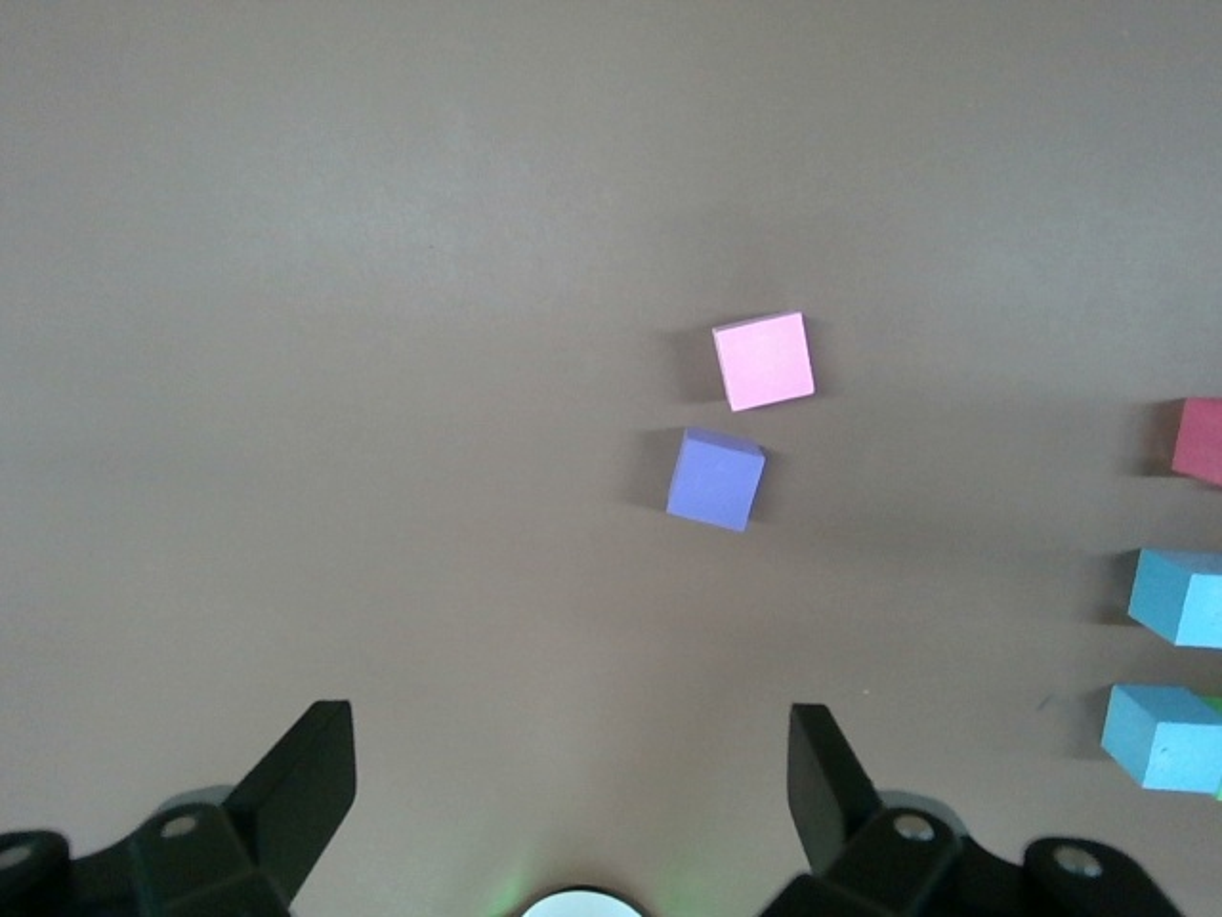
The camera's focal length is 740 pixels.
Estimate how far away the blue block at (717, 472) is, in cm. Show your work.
True size ≈ 6.9 cm
Edges: (705, 523), (727, 435)
Size in pixels = sqrt((727 - 705)^2 + (523 - 435)^2) = 91 px
Depth = focal length * true size / size in pixels = 740 * 6.9 / 91 = 56.1 cm
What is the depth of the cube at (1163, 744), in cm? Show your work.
True size ≈ 8.4 cm
Edges: (1159, 787), (1170, 687)
Size in pixels = sqrt((1170 - 1159)^2 + (787 - 687)^2) = 101 px
Depth = focal length * true size / size in pixels = 740 * 8.4 / 101 = 61.5 cm
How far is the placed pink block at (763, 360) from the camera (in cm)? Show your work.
True size ≈ 6.3 cm
Edges: (720, 370), (806, 351)
Size in pixels = sqrt((806 - 720)^2 + (370 - 351)^2) = 88 px
Depth = focal length * true size / size in pixels = 740 * 6.3 / 88 = 53.0 cm
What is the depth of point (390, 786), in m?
0.712
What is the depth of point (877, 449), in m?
0.608
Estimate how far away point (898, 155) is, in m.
0.557
